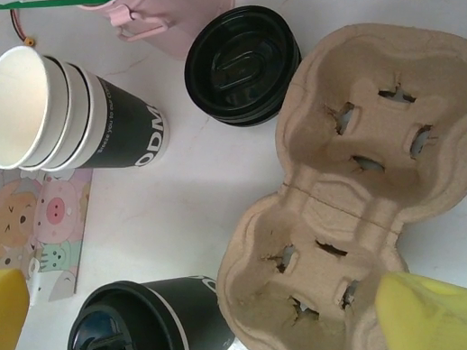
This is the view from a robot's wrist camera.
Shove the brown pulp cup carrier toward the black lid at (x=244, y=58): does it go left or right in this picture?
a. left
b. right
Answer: a
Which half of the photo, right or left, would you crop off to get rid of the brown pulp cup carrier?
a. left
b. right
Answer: b
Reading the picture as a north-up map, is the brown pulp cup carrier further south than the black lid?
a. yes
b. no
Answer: a
